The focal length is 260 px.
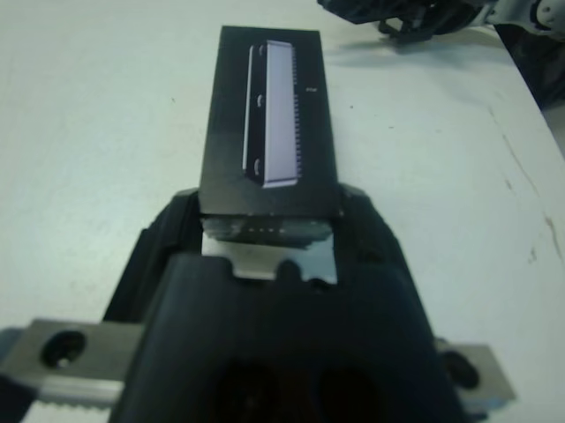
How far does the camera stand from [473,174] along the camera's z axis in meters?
0.17

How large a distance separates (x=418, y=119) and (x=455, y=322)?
0.14 metres

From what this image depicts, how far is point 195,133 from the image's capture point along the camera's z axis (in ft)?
0.58

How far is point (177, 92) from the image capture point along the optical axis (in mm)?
194

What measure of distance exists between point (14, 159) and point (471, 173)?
11.59 inches

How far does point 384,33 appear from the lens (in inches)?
9.29

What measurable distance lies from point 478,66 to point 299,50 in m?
0.20

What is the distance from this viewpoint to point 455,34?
9.92 inches

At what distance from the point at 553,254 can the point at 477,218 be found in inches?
1.90

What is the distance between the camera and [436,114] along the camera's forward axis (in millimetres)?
197

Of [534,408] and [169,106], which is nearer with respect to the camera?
[534,408]

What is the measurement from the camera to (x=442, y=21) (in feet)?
0.67

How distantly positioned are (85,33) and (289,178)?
0.25m

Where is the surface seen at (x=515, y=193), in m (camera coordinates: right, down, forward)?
(0.161, -0.013, 0.167)

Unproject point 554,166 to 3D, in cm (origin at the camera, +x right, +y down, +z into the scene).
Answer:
(20.6, -3.3, 18.0)

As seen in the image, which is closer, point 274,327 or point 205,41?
point 274,327

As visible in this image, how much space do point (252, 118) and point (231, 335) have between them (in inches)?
3.75

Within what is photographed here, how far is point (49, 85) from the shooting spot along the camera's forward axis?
0.628 feet

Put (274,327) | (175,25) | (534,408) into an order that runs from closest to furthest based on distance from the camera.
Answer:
(274,327) < (534,408) < (175,25)

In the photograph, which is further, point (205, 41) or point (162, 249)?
point (205, 41)

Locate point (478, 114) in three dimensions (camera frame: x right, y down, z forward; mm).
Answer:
(164, -77, 200)

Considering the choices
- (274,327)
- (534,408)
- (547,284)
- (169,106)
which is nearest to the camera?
(274,327)

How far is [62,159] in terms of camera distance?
0.16 metres
